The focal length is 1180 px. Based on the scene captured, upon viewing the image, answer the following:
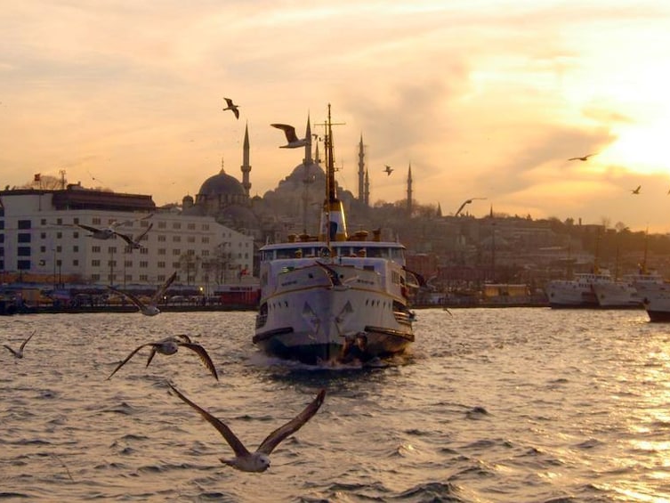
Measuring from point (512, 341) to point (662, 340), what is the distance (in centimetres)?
1071

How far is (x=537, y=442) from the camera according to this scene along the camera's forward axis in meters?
23.3

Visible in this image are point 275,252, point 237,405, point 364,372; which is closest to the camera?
point 237,405

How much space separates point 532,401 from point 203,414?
1968 centimetres

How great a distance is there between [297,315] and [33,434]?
14.3m

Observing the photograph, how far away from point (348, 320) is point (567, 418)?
1130 centimetres

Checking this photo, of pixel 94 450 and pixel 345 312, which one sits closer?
pixel 94 450

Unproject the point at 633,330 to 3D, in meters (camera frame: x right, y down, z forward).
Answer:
(19.30, 5.13, 76.36)

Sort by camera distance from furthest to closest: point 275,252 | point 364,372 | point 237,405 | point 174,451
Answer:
point 275,252
point 364,372
point 237,405
point 174,451

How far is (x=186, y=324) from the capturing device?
246ft

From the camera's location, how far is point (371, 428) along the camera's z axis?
2490 centimetres

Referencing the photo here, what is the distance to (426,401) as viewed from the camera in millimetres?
29875

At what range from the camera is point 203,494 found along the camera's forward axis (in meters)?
18.3

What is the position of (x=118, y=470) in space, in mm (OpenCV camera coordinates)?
(-3661, 3706, 20027)

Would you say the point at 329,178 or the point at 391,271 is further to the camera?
the point at 329,178

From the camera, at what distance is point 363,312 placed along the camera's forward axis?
37.3 metres

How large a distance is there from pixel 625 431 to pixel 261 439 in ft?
25.7

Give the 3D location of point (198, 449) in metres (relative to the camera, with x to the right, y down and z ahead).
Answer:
(-2.51, 3.64, 21.78)

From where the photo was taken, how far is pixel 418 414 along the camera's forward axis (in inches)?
1075

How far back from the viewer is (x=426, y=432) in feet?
80.5

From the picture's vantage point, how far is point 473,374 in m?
38.1

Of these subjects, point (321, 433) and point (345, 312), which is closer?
point (321, 433)

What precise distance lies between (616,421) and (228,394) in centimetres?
1008
